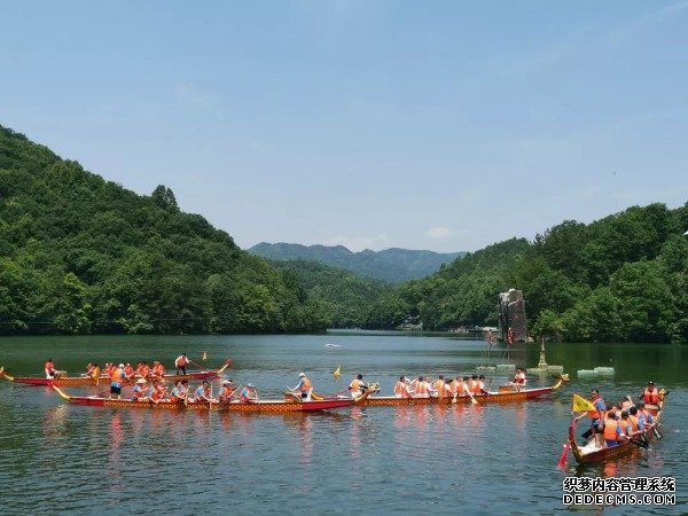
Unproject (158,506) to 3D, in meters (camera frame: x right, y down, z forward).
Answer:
(-4.94, 6.62, 21.64)

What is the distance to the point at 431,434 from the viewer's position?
33562mm

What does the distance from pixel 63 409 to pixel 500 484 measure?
24092 millimetres

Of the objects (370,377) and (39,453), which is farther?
(370,377)

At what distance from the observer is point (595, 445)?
27.6m

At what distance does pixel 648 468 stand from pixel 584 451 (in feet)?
7.79

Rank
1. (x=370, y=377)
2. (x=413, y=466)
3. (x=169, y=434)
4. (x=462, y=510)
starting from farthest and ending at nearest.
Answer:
(x=370, y=377) → (x=169, y=434) → (x=413, y=466) → (x=462, y=510)

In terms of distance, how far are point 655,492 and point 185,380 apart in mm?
25927

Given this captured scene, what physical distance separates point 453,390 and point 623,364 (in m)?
34.8

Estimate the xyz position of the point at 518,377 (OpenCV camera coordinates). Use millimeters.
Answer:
(10061, 6895, 46688)

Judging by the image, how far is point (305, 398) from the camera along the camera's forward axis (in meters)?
39.5

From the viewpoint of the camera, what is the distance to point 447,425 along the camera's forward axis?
3578 cm

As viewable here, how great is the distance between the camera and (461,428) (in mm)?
35125

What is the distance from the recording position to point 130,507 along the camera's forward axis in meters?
21.5

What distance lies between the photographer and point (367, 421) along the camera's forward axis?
3691 centimetres

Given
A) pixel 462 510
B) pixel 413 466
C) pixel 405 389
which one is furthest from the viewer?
pixel 405 389

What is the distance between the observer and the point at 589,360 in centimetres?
7806

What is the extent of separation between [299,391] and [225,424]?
7.65 metres

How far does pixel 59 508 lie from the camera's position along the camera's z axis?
2125 centimetres

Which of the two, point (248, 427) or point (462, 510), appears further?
point (248, 427)

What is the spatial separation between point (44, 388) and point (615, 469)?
1389 inches

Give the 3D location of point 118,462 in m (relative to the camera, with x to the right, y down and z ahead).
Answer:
(-7.54, 6.85, 27.14)
